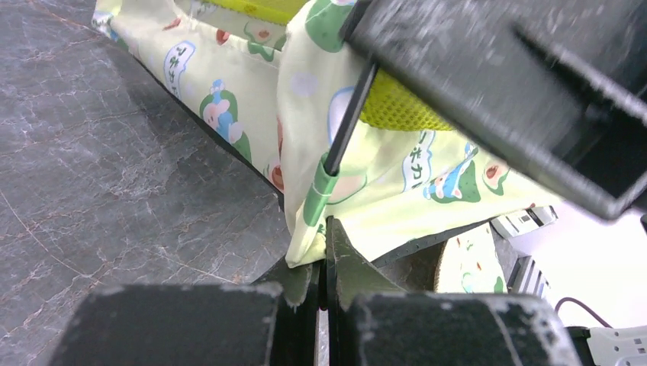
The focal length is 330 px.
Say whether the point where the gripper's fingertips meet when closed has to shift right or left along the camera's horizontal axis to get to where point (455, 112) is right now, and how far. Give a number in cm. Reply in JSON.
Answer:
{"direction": "right", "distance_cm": 3.2}

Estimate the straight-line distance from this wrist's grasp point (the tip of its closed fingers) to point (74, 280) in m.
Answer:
0.227

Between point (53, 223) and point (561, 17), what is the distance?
0.334 metres

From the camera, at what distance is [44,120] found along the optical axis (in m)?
0.282

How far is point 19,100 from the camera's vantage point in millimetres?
277

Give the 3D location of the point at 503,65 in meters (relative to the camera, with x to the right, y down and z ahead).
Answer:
(0.042, -0.028, 0.078)

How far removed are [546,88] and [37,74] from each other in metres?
0.388

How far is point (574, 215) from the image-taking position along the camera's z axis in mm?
719

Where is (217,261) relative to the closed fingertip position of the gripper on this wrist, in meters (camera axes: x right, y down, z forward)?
(-0.109, 0.058, 0.177)

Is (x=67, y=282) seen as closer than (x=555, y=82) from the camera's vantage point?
No

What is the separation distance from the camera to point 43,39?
308 mm

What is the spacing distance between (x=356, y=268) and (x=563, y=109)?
2.66 inches

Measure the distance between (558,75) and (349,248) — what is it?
0.237 feet

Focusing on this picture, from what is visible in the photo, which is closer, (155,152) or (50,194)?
(50,194)

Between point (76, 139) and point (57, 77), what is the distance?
6.5 centimetres

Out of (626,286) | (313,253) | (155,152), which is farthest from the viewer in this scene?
(626,286)

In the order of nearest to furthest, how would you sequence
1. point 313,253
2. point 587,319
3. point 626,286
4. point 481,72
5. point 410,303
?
point 410,303 < point 481,72 < point 313,253 < point 626,286 < point 587,319

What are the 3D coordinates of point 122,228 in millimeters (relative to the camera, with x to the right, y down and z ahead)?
(-180, 39, 286)

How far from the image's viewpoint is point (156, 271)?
0.288 metres

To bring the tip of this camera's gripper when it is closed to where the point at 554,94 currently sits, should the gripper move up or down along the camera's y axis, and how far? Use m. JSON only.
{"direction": "up", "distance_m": 0.041}

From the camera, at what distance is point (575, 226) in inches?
28.55

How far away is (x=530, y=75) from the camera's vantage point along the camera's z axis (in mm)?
80

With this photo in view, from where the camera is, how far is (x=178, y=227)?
316 mm

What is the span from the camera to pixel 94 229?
10.75 inches

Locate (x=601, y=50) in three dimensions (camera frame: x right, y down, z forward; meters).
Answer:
(0.067, -0.033, 0.080)

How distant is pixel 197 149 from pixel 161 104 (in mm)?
61

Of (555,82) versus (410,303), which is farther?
(555,82)
